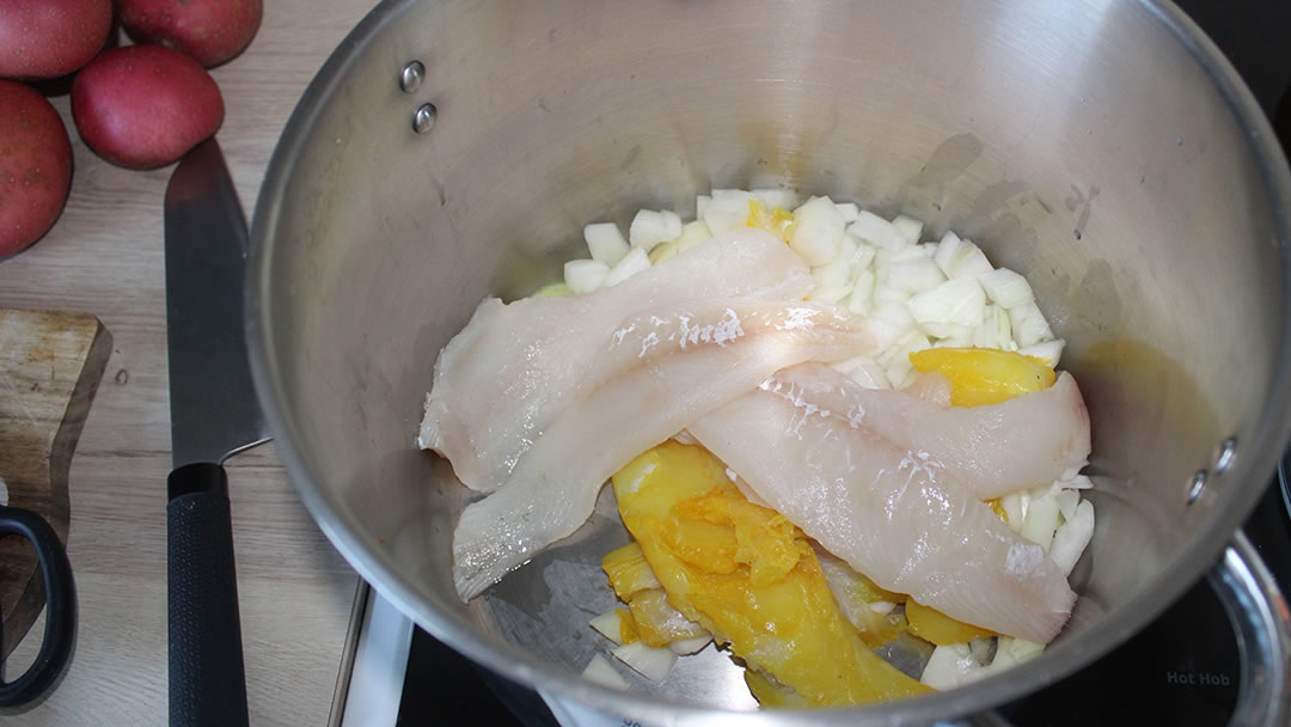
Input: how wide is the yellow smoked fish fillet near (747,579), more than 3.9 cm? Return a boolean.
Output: True
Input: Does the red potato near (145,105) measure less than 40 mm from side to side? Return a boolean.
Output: False
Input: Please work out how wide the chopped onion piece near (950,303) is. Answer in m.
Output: 0.018
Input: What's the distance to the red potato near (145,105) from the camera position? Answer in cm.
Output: 58.1
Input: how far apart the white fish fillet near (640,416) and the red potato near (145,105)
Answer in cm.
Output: 25.2
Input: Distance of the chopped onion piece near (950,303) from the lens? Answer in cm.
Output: 58.7
